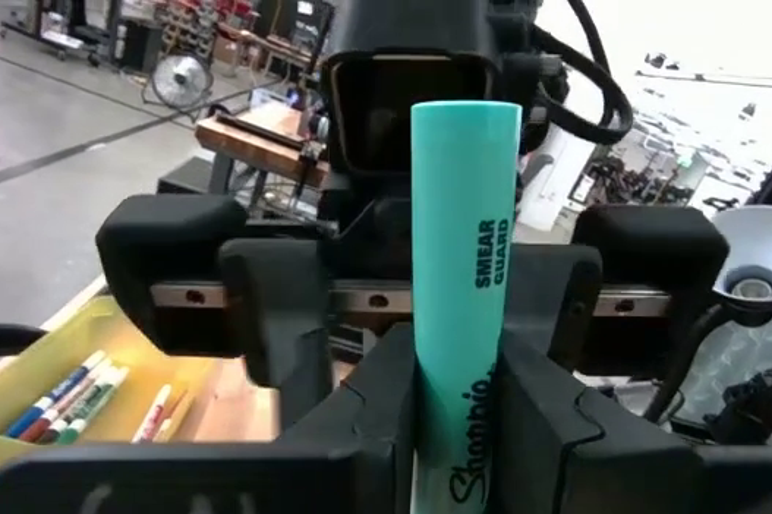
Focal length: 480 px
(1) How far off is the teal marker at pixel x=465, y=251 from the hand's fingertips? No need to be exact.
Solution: about 0.04m
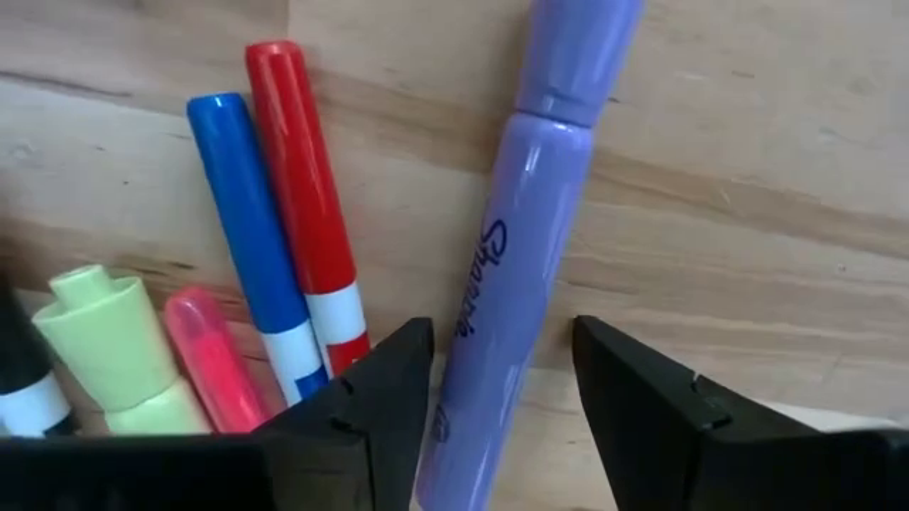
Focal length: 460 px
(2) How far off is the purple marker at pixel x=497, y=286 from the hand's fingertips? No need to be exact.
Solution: about 0.02m
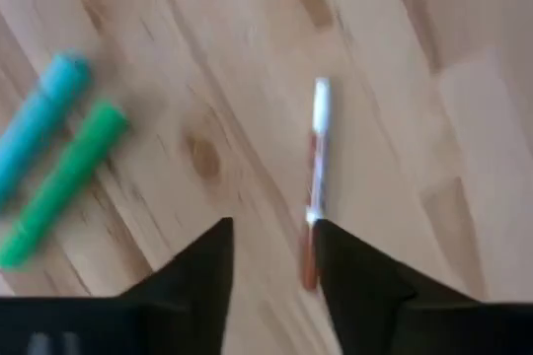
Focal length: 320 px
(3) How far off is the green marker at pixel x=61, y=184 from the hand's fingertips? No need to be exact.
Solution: about 0.15m
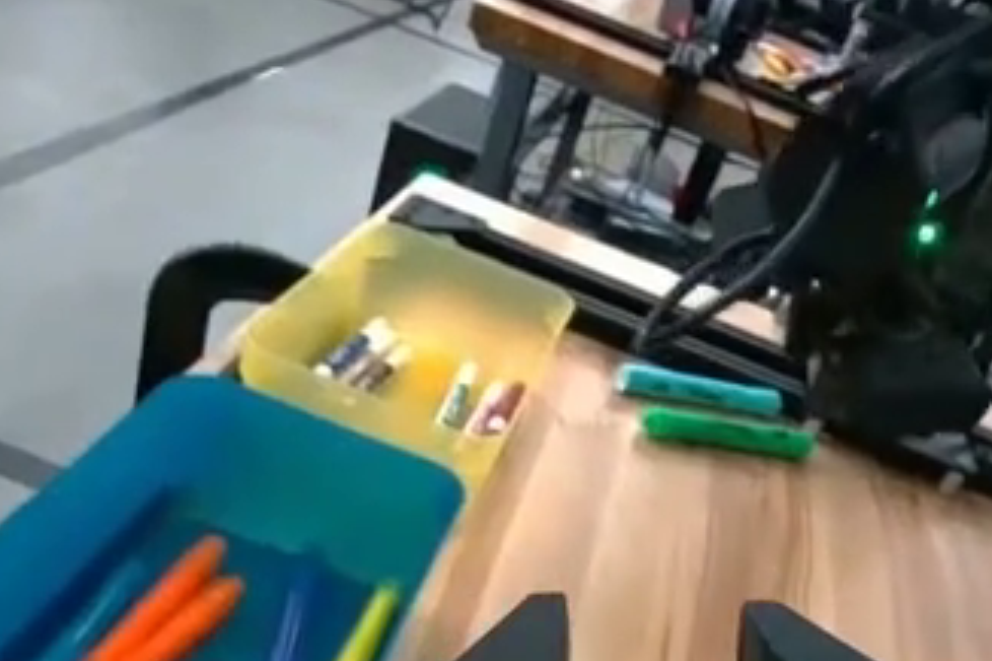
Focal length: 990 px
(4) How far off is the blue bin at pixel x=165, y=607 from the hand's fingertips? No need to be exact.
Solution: about 0.31m
